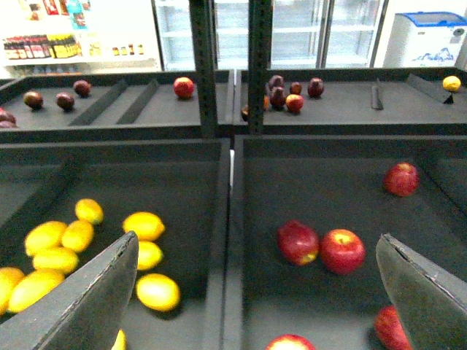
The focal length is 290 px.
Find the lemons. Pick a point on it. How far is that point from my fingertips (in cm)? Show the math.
Where the fingertips would meet: pixel (256, 243), depth ≈ 10.0 cm
Lemons: pixel (144, 225), depth ≈ 61.6 cm
Ahead = object depth - fingertip depth = 61.6 - 10.0 = 51.6 cm
Right of the fingertips ≈ -19.8 cm
Down from the fingertips ≈ 7.8 cm
Total distance = sqrt(ahead^2 + right^2 + down^2) = sqrt(51.6^2 + (-19.8)^2 + 7.8^2) = 55.8 cm
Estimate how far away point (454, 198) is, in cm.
74.9
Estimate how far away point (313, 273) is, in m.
0.57
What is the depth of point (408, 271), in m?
0.08
